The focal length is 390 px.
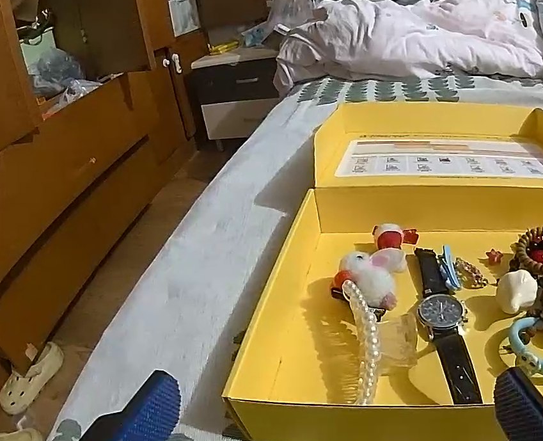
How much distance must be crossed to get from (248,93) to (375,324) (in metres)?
1.450

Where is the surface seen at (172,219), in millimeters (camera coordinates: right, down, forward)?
(-350, -7, 1367)

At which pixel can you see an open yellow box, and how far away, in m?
(258, 356), 0.250 m

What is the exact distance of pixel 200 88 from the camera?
163.8 centimetres

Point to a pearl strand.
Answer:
[368, 344]

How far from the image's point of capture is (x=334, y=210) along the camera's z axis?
0.410 m

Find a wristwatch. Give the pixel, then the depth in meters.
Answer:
(443,315), 0.273 meters

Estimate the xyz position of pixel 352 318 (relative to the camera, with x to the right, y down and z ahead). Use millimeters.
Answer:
(65, 79, 308)

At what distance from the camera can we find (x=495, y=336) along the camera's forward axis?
0.250 meters

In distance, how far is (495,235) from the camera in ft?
1.170

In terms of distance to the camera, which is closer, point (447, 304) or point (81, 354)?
point (447, 304)

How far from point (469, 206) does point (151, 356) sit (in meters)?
0.336

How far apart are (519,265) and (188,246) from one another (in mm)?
354

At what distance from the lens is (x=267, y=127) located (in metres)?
0.766

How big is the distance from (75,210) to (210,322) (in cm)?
79.5

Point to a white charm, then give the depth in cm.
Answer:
(516, 290), 24.7 cm

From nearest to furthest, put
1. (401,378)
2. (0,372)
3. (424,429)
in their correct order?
(424,429) < (401,378) < (0,372)

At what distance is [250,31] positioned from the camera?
5.305ft

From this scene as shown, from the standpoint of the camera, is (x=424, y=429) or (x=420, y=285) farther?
(x=420, y=285)

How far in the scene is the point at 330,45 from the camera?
0.912 m

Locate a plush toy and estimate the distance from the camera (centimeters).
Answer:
(368, 273), 29.9 centimeters

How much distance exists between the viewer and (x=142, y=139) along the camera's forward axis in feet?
4.094
